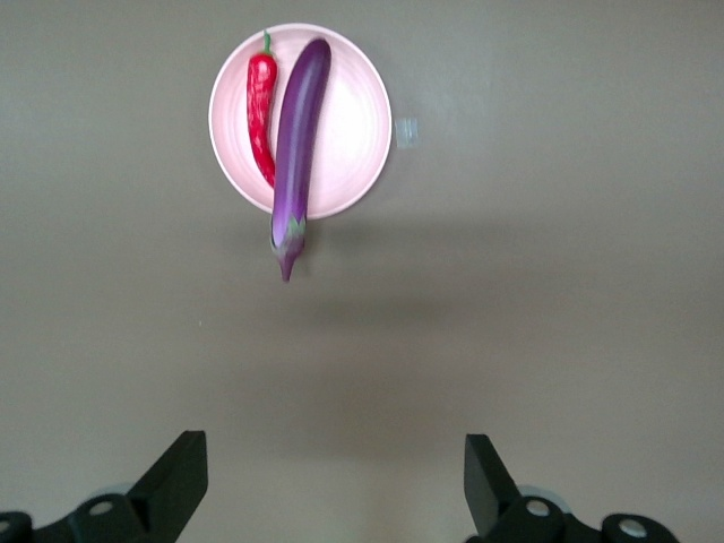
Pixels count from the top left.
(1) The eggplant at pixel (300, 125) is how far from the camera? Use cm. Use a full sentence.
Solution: The eggplant at pixel (300, 125) has a depth from the camera of 44.7 centimeters.
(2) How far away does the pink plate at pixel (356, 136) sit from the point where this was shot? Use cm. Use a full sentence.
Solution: Looking through the camera, the pink plate at pixel (356, 136) is about 48.5 centimeters away.
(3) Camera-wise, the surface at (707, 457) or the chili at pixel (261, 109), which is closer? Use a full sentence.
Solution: Of the surface at (707, 457) and the chili at pixel (261, 109), the camera is closer to the chili at pixel (261, 109).
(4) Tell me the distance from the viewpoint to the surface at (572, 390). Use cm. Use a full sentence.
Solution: The surface at (572, 390) lies at roughly 55.6 centimeters from the camera.
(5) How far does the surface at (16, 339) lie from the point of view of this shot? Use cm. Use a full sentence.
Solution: The camera's distance to the surface at (16, 339) comes out to 58.7 centimeters.
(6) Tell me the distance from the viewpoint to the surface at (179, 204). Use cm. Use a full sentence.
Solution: The estimated depth of the surface at (179, 204) from the camera is 52.3 centimeters.
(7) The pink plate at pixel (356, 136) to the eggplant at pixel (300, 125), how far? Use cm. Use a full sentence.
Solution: The distance separating the pink plate at pixel (356, 136) and the eggplant at pixel (300, 125) is roughly 6.8 centimeters.
